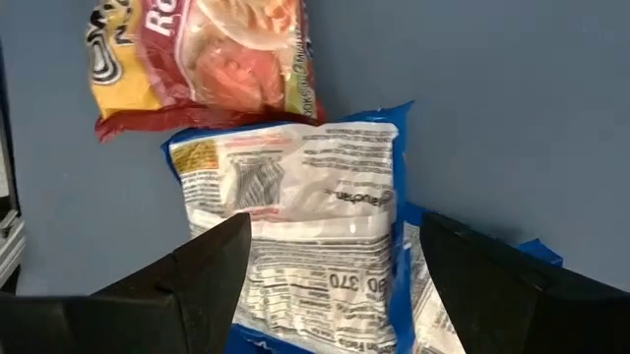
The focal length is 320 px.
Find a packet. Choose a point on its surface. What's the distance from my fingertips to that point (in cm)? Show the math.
Where the fingertips would meet: at (343, 229), depth ≈ 10.9 cm
Packet: at (200, 62), depth ≈ 12.3 cm
Forward = object depth − fingertip depth = 12.3 − 10.9 = 1.4 cm
Right of the fingertips ≈ -5.4 cm
Down from the fingertips ≈ -6.2 cm
Distance = √(forward² + right² + down²) = √(1.4² + (-5.4)² + (-6.2)²) = 8.3 cm
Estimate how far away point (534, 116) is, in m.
0.133
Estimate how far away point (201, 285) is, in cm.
6.9
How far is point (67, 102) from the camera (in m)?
0.206
